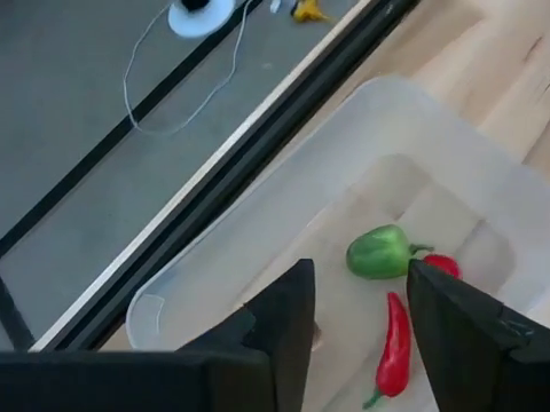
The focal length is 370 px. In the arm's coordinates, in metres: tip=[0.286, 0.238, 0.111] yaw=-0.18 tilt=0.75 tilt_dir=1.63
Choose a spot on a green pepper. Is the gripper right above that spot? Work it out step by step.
Green pepper: pixel (377, 252)
Where the gripper would land: (389, 313)
Error right in the picture ~ -0.002 m
Error up in the picture ~ 0.029 m
Picture right, in the arm's axes = (cos(yaw), sin(yaw)) = (cos(-0.18), sin(-0.18)) = (0.984, -0.179)
Picture up, in the arm's axes = (-sin(yaw), cos(yaw)) = (0.179, 0.984)
Move = error right * picture right + error up * picture up = -0.002 * (0.984, -0.179) + 0.029 * (0.179, 0.984) = (0.003, 0.029) m
New position = tip + move = (0.286, 0.238) + (0.003, 0.029) = (0.289, 0.267) m
Length of the move = sqrt(0.003**2 + 0.029**2) = 0.029 m
Lined up (within 0.02 m)? 0.029 >= 0.02, so no
